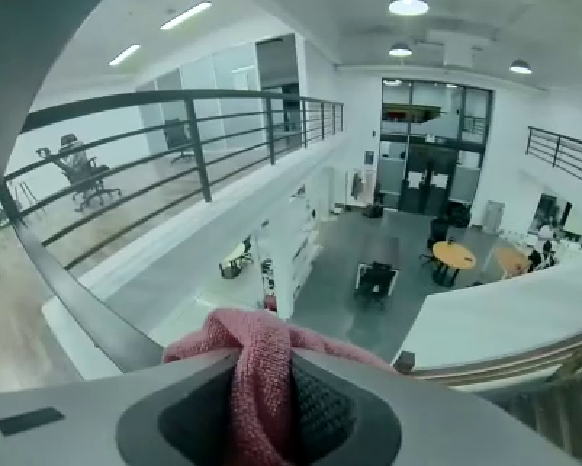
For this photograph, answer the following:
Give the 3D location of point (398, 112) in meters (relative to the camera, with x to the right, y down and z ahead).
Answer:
(3.858, -4.261, 6.981)

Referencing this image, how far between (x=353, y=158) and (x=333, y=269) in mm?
4494

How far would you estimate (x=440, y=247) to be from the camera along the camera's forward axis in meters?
5.026

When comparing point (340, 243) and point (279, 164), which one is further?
point (340, 243)

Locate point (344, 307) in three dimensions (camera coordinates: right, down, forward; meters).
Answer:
(1.230, 1.654, 4.750)

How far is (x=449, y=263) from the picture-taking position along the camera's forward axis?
4525 millimetres

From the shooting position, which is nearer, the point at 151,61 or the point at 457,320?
the point at 457,320

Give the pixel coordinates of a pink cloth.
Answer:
(254, 385)

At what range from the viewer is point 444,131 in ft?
21.881

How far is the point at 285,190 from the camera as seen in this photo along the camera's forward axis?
2.918 metres

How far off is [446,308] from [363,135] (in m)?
7.144

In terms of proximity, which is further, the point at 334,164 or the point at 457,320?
the point at 334,164

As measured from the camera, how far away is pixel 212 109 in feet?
17.350

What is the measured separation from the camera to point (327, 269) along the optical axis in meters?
5.912

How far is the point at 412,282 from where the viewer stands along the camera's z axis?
524.9 centimetres

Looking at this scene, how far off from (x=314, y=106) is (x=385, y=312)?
494.8 centimetres

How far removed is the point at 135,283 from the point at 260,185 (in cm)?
159.6

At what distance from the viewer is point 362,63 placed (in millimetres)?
6144
